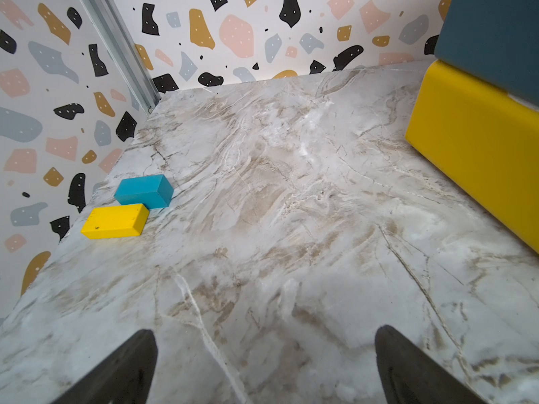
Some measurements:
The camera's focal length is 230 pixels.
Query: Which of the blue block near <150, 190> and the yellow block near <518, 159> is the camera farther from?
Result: The blue block
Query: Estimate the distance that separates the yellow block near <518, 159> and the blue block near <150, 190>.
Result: 29 cm
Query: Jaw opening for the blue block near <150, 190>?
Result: 3 cm
